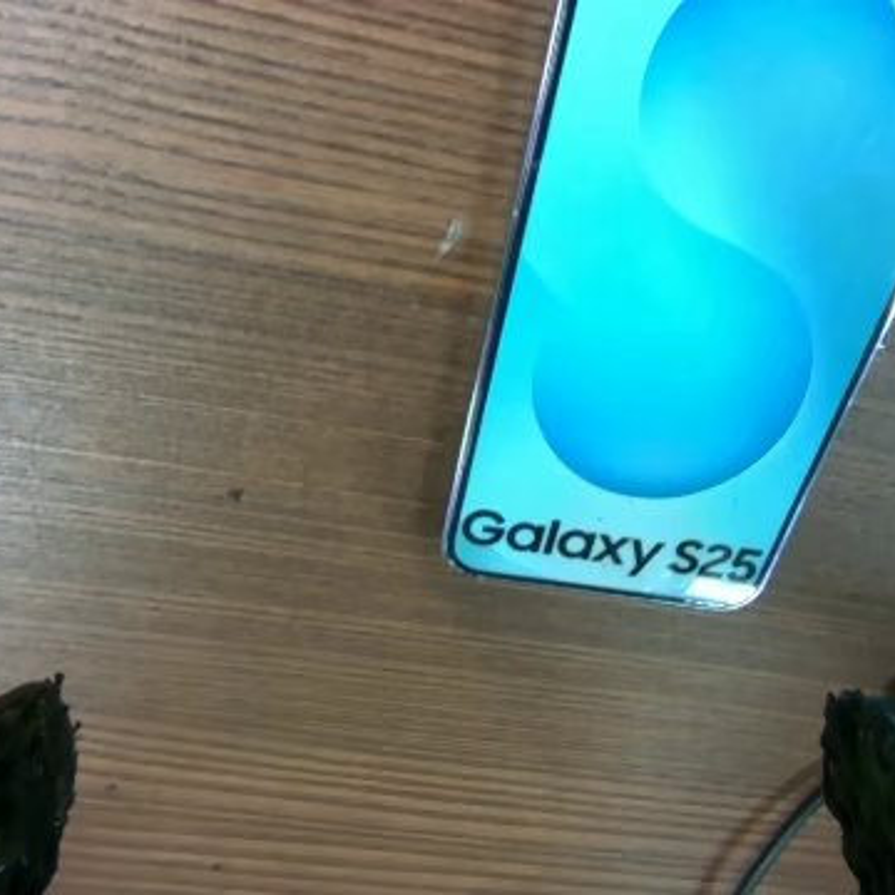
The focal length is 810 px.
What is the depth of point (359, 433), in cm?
16.1
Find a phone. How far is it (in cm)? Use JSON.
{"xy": [757, 128], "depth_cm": 12.7}
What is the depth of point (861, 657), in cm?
19.9
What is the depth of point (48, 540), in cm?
17.0
